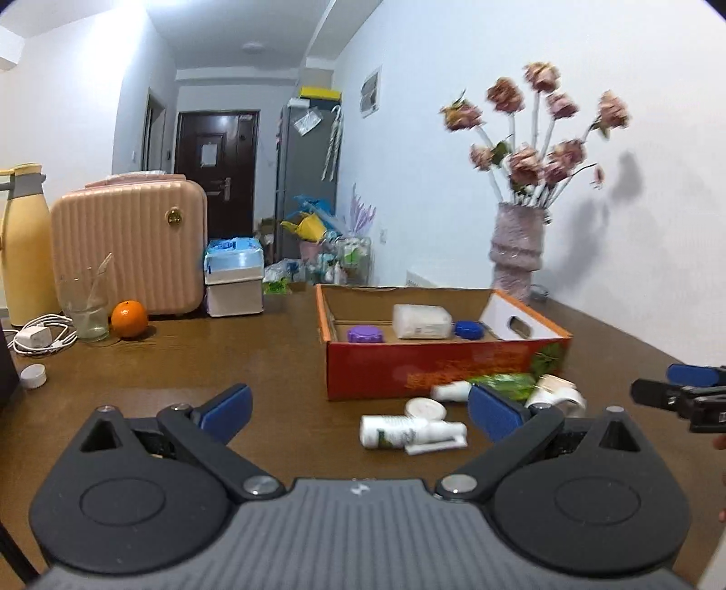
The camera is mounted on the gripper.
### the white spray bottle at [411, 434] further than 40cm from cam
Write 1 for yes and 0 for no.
0

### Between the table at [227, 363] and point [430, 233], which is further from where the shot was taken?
It's point [430, 233].

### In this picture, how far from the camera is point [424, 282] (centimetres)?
Looks like 162.6cm.

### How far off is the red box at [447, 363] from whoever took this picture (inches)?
That's 14.6in.

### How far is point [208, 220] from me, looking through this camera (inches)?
Around 171.9in.

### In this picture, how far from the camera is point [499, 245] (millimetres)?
That's 746mm.

